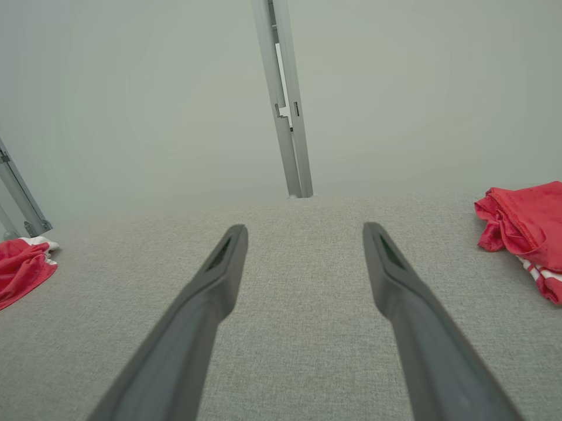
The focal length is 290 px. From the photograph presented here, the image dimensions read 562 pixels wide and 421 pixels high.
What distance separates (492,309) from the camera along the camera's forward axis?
9.30 inches

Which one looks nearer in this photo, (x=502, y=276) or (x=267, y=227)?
(x=502, y=276)

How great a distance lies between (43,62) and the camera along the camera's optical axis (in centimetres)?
86.3

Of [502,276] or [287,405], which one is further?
[502,276]

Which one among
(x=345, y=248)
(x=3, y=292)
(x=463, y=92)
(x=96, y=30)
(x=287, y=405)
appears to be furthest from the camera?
(x=96, y=30)

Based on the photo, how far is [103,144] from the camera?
94.8 cm

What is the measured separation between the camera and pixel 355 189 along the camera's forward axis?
31.82 inches

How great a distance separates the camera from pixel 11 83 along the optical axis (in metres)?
0.922

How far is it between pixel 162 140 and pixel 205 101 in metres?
0.197

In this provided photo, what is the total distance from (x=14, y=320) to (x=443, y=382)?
474 mm

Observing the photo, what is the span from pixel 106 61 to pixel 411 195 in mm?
882

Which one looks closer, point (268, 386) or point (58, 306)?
point (268, 386)

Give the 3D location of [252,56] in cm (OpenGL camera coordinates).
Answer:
(-7.2, 38.8, -72.6)

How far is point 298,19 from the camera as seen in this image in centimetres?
65.5

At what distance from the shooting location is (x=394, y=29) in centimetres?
61.8

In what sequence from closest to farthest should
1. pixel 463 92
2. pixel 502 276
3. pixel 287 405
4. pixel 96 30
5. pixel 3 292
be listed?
pixel 287 405, pixel 502 276, pixel 3 292, pixel 463 92, pixel 96 30

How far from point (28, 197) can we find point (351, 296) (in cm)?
135.8

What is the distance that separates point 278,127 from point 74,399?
2.271ft

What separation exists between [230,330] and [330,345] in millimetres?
94

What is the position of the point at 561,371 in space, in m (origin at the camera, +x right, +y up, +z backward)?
(0.195, -0.112, -0.184)

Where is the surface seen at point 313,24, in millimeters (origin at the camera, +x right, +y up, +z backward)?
(75, 428, -652)

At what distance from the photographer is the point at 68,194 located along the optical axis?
108.3cm

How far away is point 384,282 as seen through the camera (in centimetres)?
8.2
